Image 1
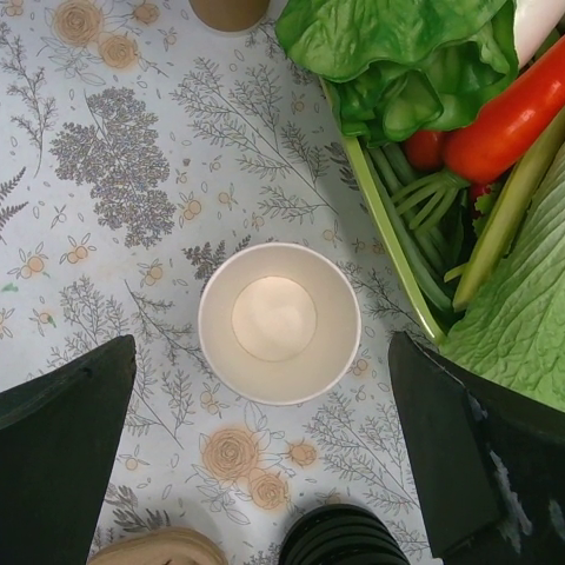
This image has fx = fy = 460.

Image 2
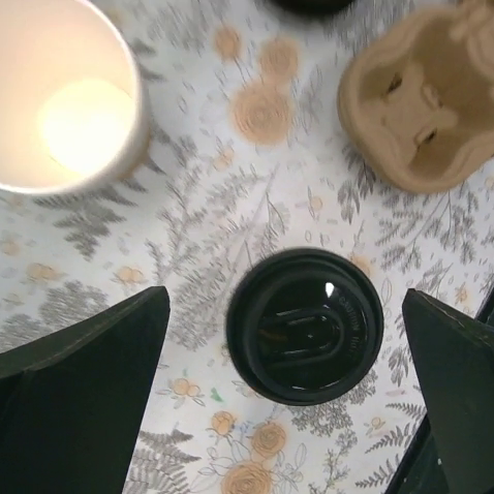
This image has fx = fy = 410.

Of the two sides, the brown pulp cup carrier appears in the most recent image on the right.
